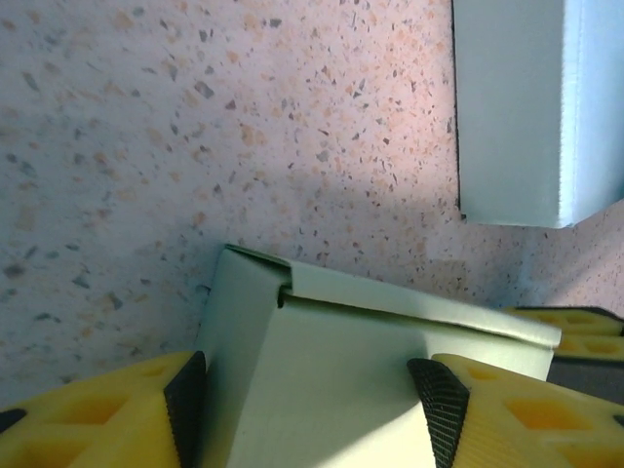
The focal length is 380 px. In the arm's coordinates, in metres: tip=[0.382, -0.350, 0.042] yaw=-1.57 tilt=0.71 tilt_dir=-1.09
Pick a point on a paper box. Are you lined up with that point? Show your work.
Paper box: at (308, 345)
Spot straight below the gripper: (317, 372)
Gap right in the image ≈ -0.011 m
Gap up in the image ≈ 0.015 m
Image right, in the arm's axes = (cos(yaw), sin(yaw)) = (cos(-1.57), sin(-1.57)) = (0.001, -1.000)
Image up, in the arm's axes = (-sin(yaw), cos(yaw)) = (1.000, 0.001)
Move = gap right × image right + gap up × image up = -0.011 × (0.001, -1.000) + 0.015 × (1.000, 0.001) = (0.015, 0.011) m
Target = tip + move = (0.382, -0.350) + (0.015, 0.011) = (0.397, -0.339) m
Length of the move = √(0.015² + 0.011²) = 0.019 m
Lined up (within 0.02 m)? 0.019 < 0.02, so yes
